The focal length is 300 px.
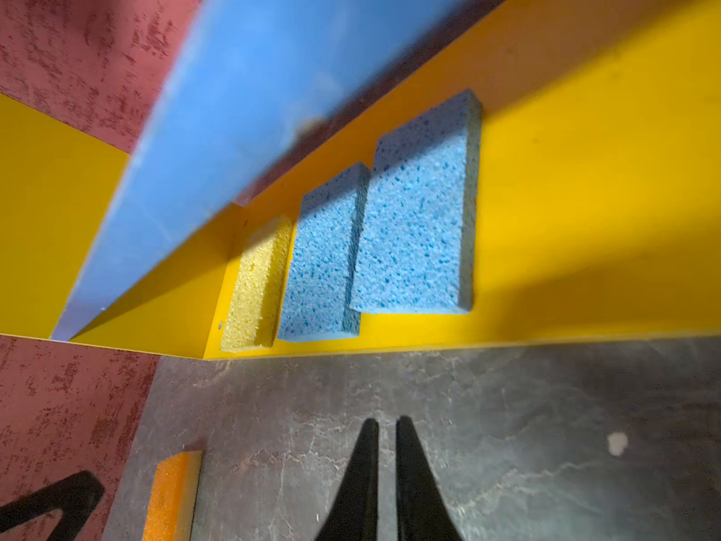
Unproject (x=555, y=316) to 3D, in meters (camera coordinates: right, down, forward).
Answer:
(0.078, 0.017, 0.116)

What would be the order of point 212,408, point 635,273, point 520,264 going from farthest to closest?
point 212,408 > point 520,264 > point 635,273

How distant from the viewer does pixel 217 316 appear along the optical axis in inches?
15.47

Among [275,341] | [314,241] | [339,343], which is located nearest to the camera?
[339,343]

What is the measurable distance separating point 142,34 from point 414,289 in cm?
41.2

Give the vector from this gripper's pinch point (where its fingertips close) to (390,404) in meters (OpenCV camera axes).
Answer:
(0.011, 0.023, 0.081)

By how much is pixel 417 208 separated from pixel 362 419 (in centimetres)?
12.4

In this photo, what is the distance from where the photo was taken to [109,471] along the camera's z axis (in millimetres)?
563

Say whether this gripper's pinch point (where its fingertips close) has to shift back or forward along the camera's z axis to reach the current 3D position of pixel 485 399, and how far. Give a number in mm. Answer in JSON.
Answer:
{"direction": "forward", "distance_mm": 43}

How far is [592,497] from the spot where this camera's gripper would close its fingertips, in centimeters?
7.9

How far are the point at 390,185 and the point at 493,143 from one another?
0.210 ft

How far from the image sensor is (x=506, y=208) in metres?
0.142

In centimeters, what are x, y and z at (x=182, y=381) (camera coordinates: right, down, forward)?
(-25.1, 14.7, 45.2)

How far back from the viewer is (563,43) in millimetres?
144

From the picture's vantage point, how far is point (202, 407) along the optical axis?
37.1 centimetres

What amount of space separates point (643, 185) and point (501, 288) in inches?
2.45

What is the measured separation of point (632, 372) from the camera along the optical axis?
103 millimetres

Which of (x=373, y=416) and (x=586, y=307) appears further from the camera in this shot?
(x=373, y=416)

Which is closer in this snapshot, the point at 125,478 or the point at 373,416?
the point at 373,416

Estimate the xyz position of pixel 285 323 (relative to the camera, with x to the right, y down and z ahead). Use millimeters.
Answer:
(-57, 37, 236)

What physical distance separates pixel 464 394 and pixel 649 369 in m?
0.073

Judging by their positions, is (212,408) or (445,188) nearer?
(445,188)

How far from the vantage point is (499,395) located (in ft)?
0.439

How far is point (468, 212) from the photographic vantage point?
0.487 feet

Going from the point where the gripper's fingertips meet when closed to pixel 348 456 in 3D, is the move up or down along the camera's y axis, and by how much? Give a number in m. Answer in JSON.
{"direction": "down", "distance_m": 0.057}

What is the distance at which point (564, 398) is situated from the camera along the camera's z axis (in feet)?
0.380

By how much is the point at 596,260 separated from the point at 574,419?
5.8cm
